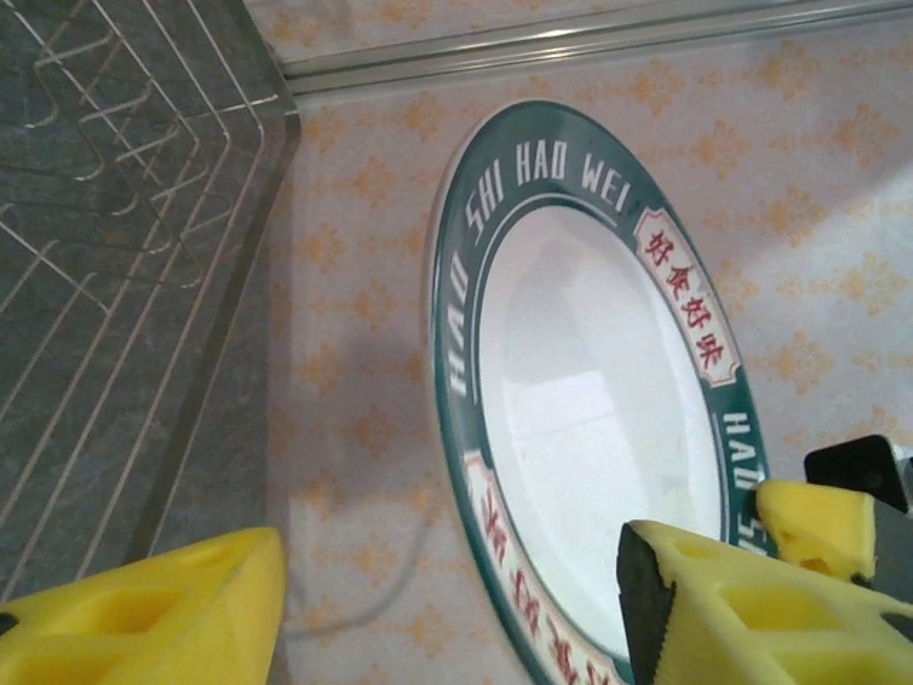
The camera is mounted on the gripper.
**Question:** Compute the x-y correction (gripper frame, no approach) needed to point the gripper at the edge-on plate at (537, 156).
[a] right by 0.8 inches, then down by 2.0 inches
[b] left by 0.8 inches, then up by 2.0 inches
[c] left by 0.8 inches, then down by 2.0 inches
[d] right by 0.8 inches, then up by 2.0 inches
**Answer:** [d]

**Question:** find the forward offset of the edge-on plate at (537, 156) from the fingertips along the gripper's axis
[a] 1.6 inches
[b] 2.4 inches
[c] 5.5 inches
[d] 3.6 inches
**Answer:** [d]

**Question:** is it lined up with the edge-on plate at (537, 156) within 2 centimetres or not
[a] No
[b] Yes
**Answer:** [a]

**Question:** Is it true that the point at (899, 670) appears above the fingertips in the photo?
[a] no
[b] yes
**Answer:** [a]

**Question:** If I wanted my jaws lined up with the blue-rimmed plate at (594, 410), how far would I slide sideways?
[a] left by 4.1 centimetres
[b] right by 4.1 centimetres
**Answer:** [b]

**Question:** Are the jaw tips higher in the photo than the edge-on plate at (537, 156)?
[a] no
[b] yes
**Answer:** [a]

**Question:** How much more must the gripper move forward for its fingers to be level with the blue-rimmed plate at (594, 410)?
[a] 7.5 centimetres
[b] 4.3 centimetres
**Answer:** [a]

